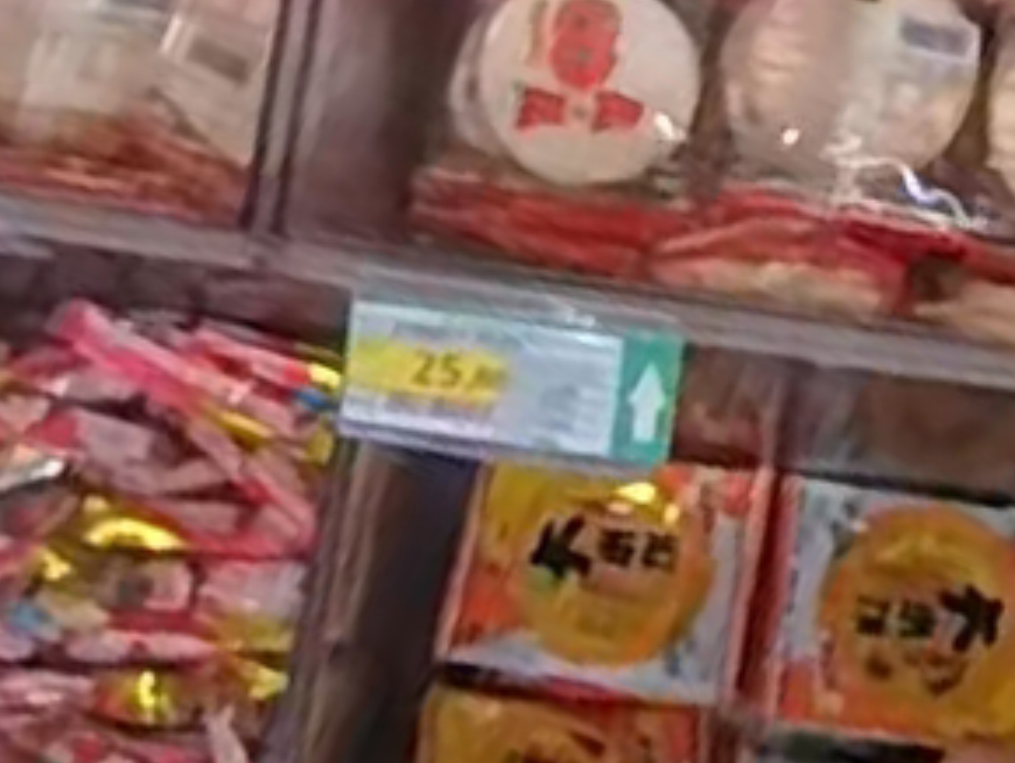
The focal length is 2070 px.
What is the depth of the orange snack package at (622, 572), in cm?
89.4
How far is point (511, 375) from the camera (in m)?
0.58
